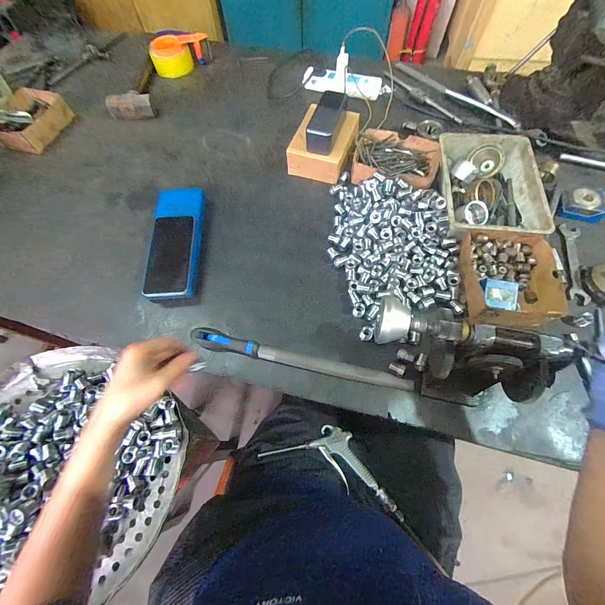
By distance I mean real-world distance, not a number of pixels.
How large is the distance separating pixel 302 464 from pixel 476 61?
226.4 centimetres

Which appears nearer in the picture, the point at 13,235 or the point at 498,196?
the point at 498,196

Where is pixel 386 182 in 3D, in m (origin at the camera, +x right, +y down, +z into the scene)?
(0.168, -0.240, 0.573)

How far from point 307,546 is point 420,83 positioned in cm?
108.5

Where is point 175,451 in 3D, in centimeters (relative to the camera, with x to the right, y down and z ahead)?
(-20.1, 23.7, 45.6)

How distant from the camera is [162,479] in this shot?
44.8cm

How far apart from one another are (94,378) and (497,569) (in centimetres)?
117.8

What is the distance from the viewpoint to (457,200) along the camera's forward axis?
2.030 ft

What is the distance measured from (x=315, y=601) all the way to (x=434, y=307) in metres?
0.452

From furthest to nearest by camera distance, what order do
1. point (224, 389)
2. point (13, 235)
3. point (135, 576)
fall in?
point (224, 389) → point (13, 235) → point (135, 576)

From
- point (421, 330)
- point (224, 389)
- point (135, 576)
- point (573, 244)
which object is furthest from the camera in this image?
point (224, 389)

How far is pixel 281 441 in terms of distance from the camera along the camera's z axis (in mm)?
525

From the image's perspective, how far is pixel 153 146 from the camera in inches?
28.81

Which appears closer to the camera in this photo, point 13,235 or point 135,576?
point 135,576

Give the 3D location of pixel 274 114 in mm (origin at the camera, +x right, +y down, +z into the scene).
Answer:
(-74, -506, 771)

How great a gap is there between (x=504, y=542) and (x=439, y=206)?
1.008 metres

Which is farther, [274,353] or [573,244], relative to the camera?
[573,244]

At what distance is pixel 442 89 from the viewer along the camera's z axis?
782mm

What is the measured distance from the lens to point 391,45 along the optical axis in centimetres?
181.5

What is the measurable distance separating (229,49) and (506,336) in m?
1.041

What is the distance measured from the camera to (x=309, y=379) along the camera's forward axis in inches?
18.12

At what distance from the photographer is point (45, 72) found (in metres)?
0.839

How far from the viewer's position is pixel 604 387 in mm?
292
